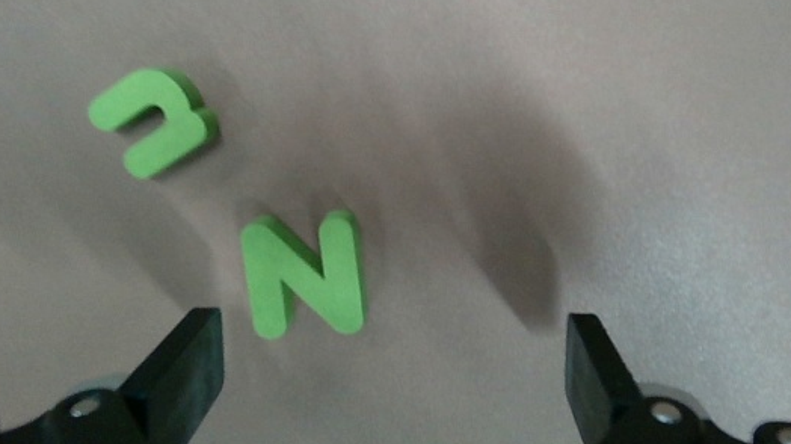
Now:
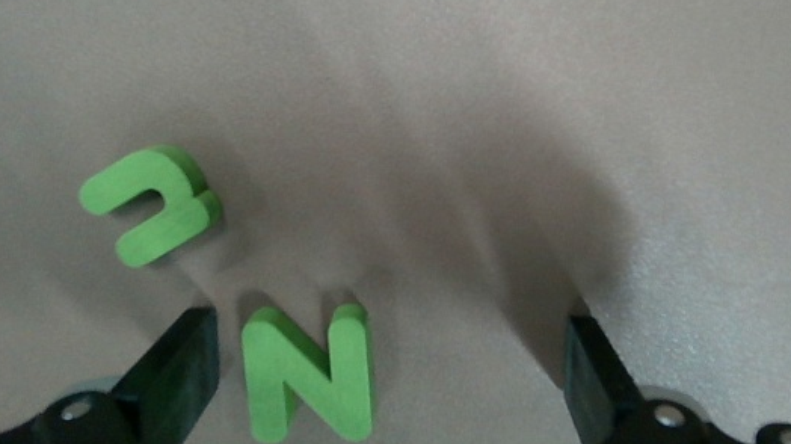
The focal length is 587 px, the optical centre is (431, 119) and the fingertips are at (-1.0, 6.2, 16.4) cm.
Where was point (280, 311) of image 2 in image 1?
[275, 218]
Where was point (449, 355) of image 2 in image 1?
[431, 274]
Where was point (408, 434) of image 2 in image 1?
[398, 331]
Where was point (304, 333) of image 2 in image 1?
[297, 236]
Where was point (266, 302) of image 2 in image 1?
[262, 210]
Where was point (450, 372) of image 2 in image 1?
[433, 285]
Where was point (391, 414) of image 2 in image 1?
[382, 311]
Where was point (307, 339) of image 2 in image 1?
[300, 242]
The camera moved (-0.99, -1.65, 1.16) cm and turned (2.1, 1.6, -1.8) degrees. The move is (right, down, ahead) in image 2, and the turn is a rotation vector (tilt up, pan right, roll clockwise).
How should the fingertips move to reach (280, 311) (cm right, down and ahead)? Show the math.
Same point in image 1: (275, 218)
Lens distortion: small
Corrected for the turn = (275, 218) rotated by (-2.1, -1.6, 1.8) degrees = (253, 236)
Parallax in y = 236 - 311 = -75 px
Pixels from centre = 236 - 119 = 117 px
Depth = (focal length * move down - pixels from centre * move ahead) / parallax = (587 * (-1.65) - 117 * 1.16) / (-75) = (-968.55 - 135.72) / (-75) = -1104.27 / (-75) = 14.7 cm
Right of the camera = (x - centre x) * depth / focal length = (280 - 431) * 14.7 / 587 = -3.8 cm
Down from the camera = (y - centre y) * depth / focal length = (311 - 119) * 14.7 / 587 = 4.8 cm
Offset = (right, down, depth) - fingertips = (-3.8, 4.8, 14.7) - (-1.0, 6.2, 16.4) = (-2.8, -1.4, -1.7) cm
Would closing now pinch that exact spot? maybe
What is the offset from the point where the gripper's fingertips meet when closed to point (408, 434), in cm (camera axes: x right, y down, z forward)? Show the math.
Same point in image 1: (398, 331)
Lens distortion: small
Corrected for the turn = (398, 331) rotated by (-2.1, -1.6, 1.8) degrees = (374, 355)
Parallax in y = 355 - 434 = -79 px
Pixels from centre = 355 - 119 = 236 px
Depth = (focal length * move down - pixels from centre * move ahead) / parallax = (587 * (-1.65) - 236 * 1.16) / (-79) = (-968.55 - 273.76) / (-79) = -1242.31 / (-79) = 15.7 cm
Right of the camera = (x - centre x) * depth / focal length = (408 - 431) * 15.7 / 587 = -0.6 cm
Down from the camera = (y - centre y) * depth / focal length = (434 - 119) * 15.7 / 587 = 8.4 cm
Offset = (right, down, depth) - fingertips = (-0.6, 8.4, 15.7) - (-1.0, 6.2, 16.4) = (0.4, 2.2, -0.7) cm
Would closing now pinch that exact spot? no
